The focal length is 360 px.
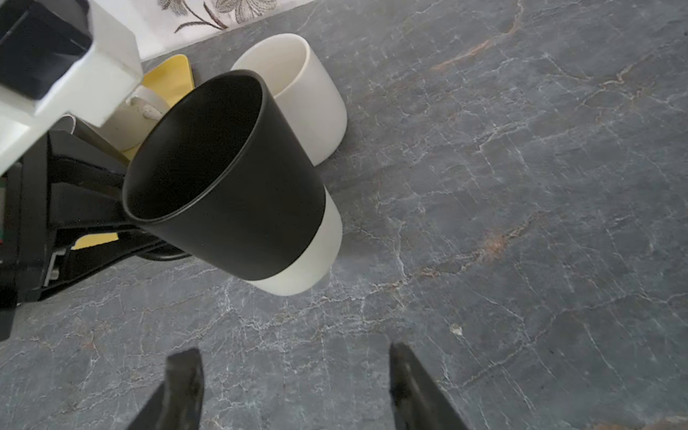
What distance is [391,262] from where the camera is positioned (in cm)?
28.2

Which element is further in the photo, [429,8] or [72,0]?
[429,8]

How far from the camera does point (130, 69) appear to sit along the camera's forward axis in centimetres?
11.5

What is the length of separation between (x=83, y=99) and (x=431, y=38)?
33.4 cm

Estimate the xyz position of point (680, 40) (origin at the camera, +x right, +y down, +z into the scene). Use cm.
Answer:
(24.2, -12.1, 28.7)

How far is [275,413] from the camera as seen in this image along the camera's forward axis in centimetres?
26.3

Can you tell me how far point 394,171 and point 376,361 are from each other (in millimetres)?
137

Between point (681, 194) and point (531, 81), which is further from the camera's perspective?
point (531, 81)

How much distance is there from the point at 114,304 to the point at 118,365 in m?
0.058

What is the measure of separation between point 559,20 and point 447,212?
19.6 centimetres

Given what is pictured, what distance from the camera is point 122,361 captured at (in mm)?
317

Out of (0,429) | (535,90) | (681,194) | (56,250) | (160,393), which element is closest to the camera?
(160,393)

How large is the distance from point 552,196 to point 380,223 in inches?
4.56

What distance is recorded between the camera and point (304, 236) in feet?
0.666

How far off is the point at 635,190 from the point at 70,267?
1.096ft

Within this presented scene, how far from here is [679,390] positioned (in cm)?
21.4

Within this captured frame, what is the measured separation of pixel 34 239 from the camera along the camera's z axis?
0.435 ft

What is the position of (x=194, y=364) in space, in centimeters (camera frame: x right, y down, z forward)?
(-3.7, 3.4, 9.2)

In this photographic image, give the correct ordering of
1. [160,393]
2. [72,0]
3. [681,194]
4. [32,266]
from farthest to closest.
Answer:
[681,194] > [32,266] > [72,0] > [160,393]

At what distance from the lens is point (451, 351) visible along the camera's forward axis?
0.249 m

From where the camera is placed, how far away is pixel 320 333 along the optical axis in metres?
0.277

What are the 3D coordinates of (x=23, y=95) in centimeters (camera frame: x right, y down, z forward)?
(-10.6, -3.6, 10.4)

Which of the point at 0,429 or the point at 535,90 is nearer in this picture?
the point at 535,90
